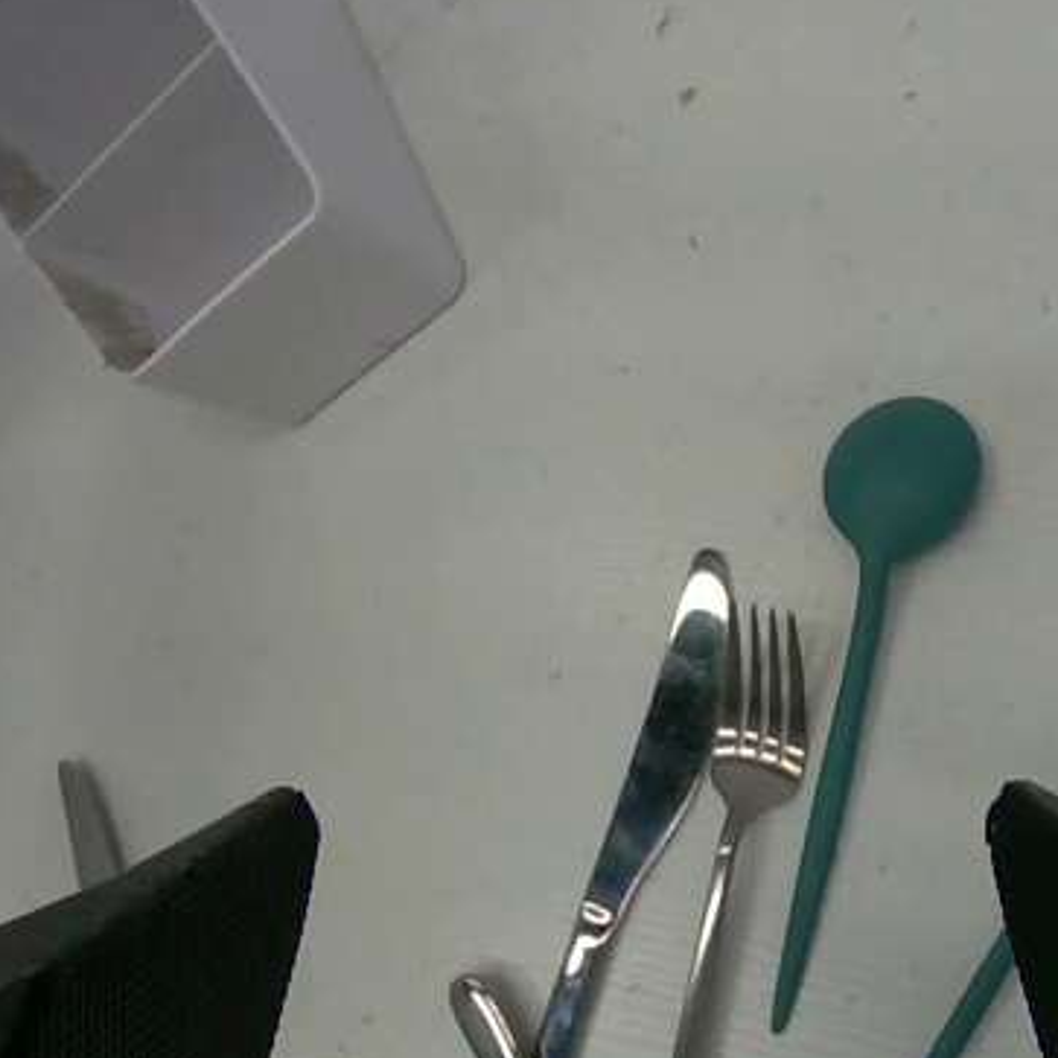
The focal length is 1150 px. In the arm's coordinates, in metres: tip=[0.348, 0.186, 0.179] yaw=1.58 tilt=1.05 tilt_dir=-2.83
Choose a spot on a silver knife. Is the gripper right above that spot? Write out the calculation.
Silver knife: at (683, 712)
Where the gripper would land: (961, 776)
Gap right in the image ≈ -0.079 m
Gap up in the image ≈ 0.019 m
Image right, in the arm's axes = (cos(yaw), sin(yaw)) = (cos(1.58), sin(1.58)) = (-0.009, 1.000)
Image up, in the arm's axes = (-sin(yaw), cos(yaw)) = (-1.000, -0.009)
Move = gap right · image right + gap up · image up = -0.079 · (-0.009, 1.000) + 0.019 · (-1.000, -0.009) = (-0.018, -0.079) m
Goal = tip + move = (0.348, 0.186) + (-0.018, -0.079) = (0.330, 0.107) m
Distance to move = √((-0.018)² + (-0.079)²) = 0.081 m
Lined up (within 0.02 m)? 0.081 ≥ 0.02, so no
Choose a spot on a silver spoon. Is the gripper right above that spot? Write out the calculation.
Silver spoon: at (476, 1009)
Where the gripper would land: (961, 776)
Gap right in the image ≈ -0.146 m
Gap up in the image ≈ -0.072 m
Image right, in the arm's axes = (cos(yaw), sin(yaw)) = (cos(1.58), sin(1.58)) = (-0.009, 1.000)
Image up, in the arm's axes = (-sin(yaw), cos(yaw)) = (-1.000, -0.009)
Move = gap right · image right + gap up · image up = -0.146 · (-0.009, 1.000) + (-0.072) · (-1.000, -0.009) = (0.073, -0.145) m
Goal = tip + move = (0.348, 0.186) + (0.073, -0.145) = (0.421, 0.041) m
Distance to move = √(0.073² + (-0.145)²) = 0.162 m
Lined up (within 0.02 m)? 0.162 ≥ 0.02, so no
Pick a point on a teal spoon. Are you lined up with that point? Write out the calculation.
Teal spoon: at (904, 470)
Where the gripper would land: (961, 776)
Gap right in the image ≈ -0.011 m
Gap up in the image ≈ 0.081 m
Image right, in the arm's axes = (cos(yaw), sin(yaw)) = (cos(1.58), sin(1.58)) = (-0.009, 1.000)
Image up, in the arm's axes = (-sin(yaw), cos(yaw)) = (-1.000, -0.009)
Move = gap right · image right + gap up · image up = -0.011 · (-0.009, 1.000) + 0.081 · (-1.000, -0.009) = (-0.081, -0.012) m
Goal = tip + move = (0.348, 0.186) + (-0.081, -0.012) = (0.267, 0.174) m
Distance to move = √((-0.081)² + (-0.012)²) = 0.082 m
Lined up (within 0.02 m)? 0.082 ≥ 0.02, so no
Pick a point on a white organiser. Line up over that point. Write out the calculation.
White organiser: at (164, 100)
Where the gripper would land: (961, 776)
Gap right in the image ≈ -0.194 m
Gap up in the image ≈ 0.188 m
Image right, in the arm's axes = (cos(yaw), sin(yaw)) = (cos(1.58), sin(1.58)) = (-0.009, 1.000)
Image up, in the arm's axes = (-sin(yaw), cos(yaw)) = (-1.000, -0.009)
Move = gap right · image right + gap up · image up = -0.194 · (-0.009, 1.000) + 0.188 · (-1.000, -0.009) = (-0.186, -0.196) m
Goal = tip + move = (0.348, 0.186) + (-0.186, -0.196) = (0.162, -0.010) m
Distance to move = √((-0.186)² + (-0.196)²) = 0.270 m
Lined up before the move (within 0.02 m)? 0.270 ≥ 0.02, so no
